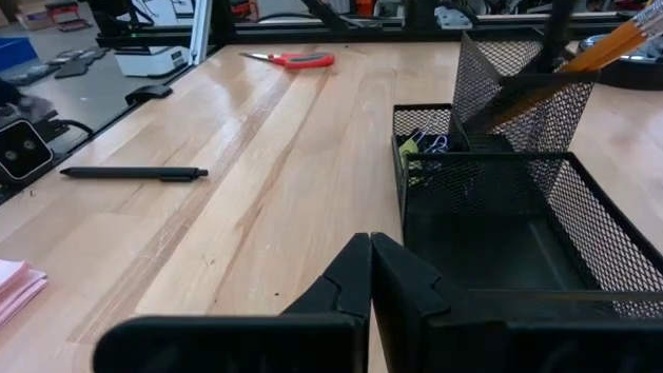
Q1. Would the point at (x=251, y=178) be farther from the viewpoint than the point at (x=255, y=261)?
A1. yes

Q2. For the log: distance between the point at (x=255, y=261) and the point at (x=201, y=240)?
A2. 47 millimetres or so.

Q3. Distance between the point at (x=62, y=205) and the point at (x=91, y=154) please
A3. approx 83 millimetres

